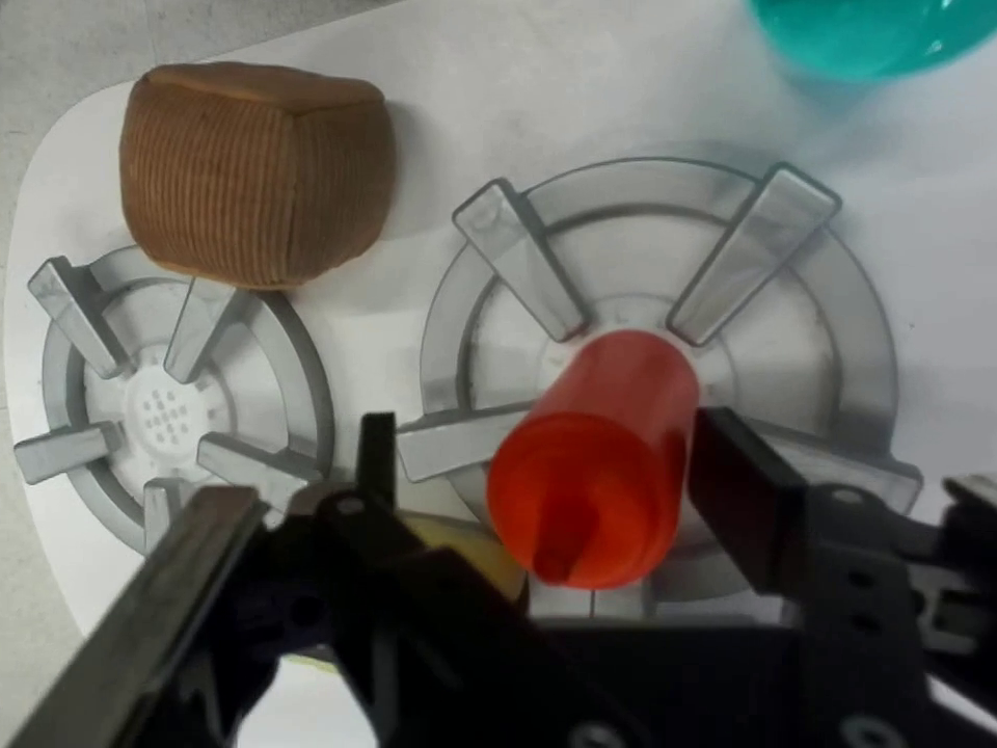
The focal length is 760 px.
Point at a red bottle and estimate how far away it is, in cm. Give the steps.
Pixel: (585, 489)
Edge pixels: (503, 442), (684, 472)
Size in the image = √((684 - 503)² + (472 - 442)²) = 183 px
Physical size ≈ 3.5 cm
Distance from the camera = focal length · physical size / size in the image = 760 · 3.5 / 183 = 14.5 cm
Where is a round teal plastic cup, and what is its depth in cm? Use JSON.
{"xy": [857, 39], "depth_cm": 16.1}
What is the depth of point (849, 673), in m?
0.077
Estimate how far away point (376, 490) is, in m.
0.125
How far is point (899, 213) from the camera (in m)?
0.192
